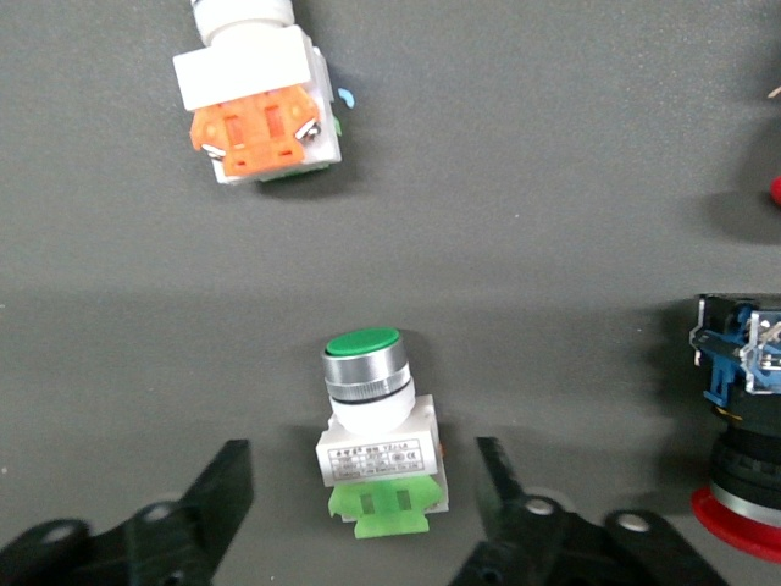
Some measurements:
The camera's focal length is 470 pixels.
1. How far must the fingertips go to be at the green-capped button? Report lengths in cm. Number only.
2.3
